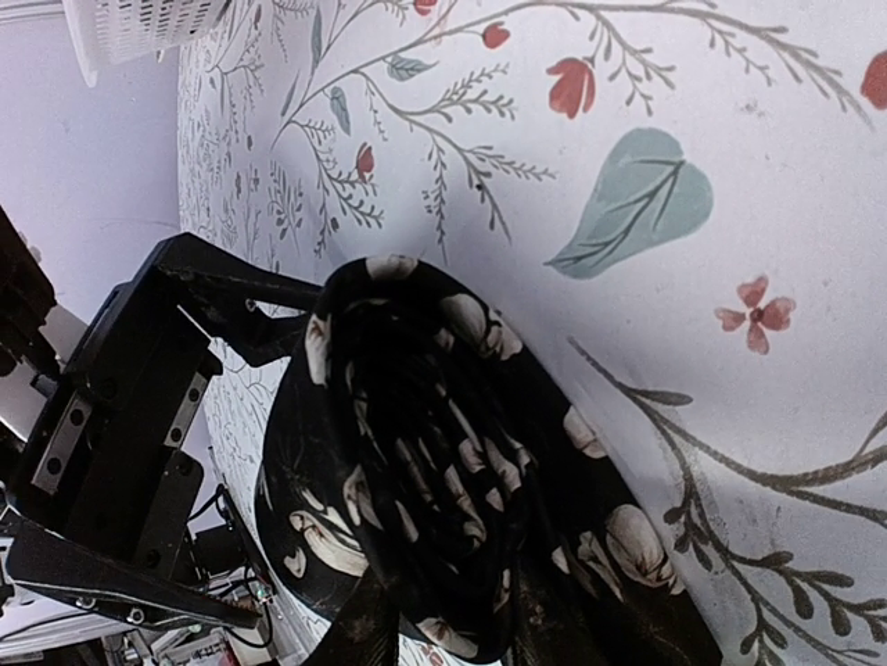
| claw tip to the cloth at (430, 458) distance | 1 inch |
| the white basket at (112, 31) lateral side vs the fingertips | left |
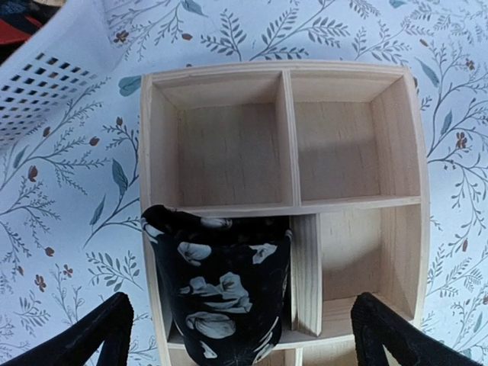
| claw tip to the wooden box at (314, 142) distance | 5 inches |
